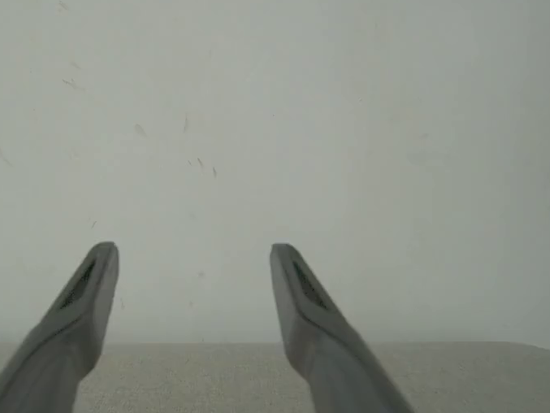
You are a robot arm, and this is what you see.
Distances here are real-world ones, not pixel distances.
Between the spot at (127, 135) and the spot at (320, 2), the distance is 0.289 m.
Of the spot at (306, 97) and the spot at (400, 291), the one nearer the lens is the spot at (306, 97).
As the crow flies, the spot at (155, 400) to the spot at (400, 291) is 0.381 m.
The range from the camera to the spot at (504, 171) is 0.565 m.
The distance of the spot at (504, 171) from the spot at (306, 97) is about 0.271 m.
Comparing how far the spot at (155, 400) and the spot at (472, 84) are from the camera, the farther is the spot at (472, 84).
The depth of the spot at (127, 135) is 0.503 m.
